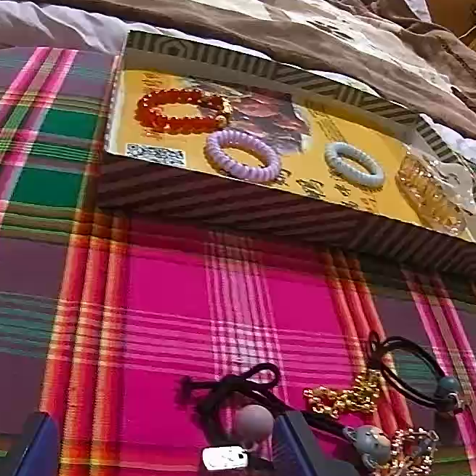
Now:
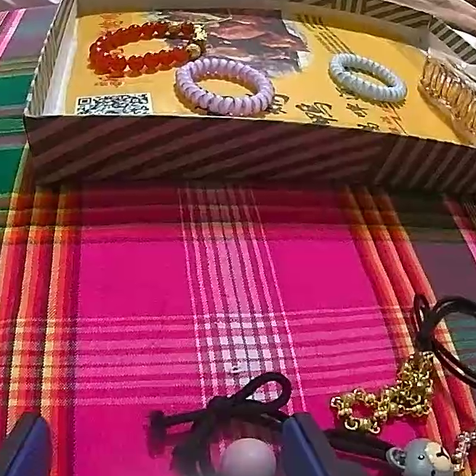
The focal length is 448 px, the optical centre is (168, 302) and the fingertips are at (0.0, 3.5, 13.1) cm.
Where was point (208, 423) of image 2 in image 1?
[221, 391]
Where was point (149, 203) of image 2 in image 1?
[181, 236]
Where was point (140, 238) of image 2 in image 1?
[174, 260]
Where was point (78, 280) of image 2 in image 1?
[128, 282]
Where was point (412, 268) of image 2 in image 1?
[370, 313]
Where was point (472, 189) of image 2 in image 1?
[426, 262]
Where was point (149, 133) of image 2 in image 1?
[187, 185]
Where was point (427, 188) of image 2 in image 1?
[390, 257]
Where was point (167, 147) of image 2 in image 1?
[199, 197]
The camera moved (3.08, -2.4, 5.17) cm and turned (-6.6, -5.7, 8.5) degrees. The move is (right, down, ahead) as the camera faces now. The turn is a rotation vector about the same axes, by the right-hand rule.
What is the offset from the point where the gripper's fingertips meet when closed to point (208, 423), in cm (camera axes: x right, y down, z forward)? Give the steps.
In image 1: (221, 391)
Lens distortion: small
Without the rotation = (221, 391) rotated by (6.6, 5.7, -8.5) degrees = (275, 327)
Shift in y = 327 − 423 = -96 px
Pixels from centre = 327 − 302 = 25 px
Depth = (focal length × move down − pixels from centre × move ahead) / shift = (448 × (-2.4) − 25 × 5.17) / (-96) = (-1075.2 − 129.25) / (-96) = -1204.45 / (-96) = 12.5 cm
Right of the camera = (x − centre x) × depth / focal length = (208 − 168) × 12.5 / 448 = 1.1 cm
Down from the camera = (y − centre y) × depth / focal length = (423 − 302) × 12.5 / 448 = 3.4 cm
From the fingertips = (right, down, depth) − fingertips = (1.1, 3.4, 12.5) − (0.0, 3.5, 13.1) = (1.1, -0.1, -0.6) cm
Is that point where the fingertips would close? yes
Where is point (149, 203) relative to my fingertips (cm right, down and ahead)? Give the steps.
In image 1: (181, 236)
Lens distortion: small
Without the rotation = (181, 236) rotated by (6.6, 5.7, -8.5) degrees = (212, 177)
Shift in x = 212 − 149 = 63 px
Pixels from centre = 212 − 168 = 44 px
Depth = (focal length × move right − pixels from centre × move ahead) / shift = (448 × 3.08 − 44 × 5.17) / 63 = (1379.84 − 227.48) / 63 = 1152.36 / 63 = 18.3 cm
Right of the camera = (x − centre x) × depth / focal length = (149 − 168) × 18.3 / 448 = -0.8 cm
Down from the camera = (y − centre y) × depth / focal length = (203 − 302) × 18.3 / 448 = -4.0 cm
From the fingertips = (right, down, depth) − fingertips = (-0.8, -4.0, 18.3) − (0.0, 3.5, 13.1) = (-0.8, -7.5, 5.2) cm
Is that point where the fingertips would close? no
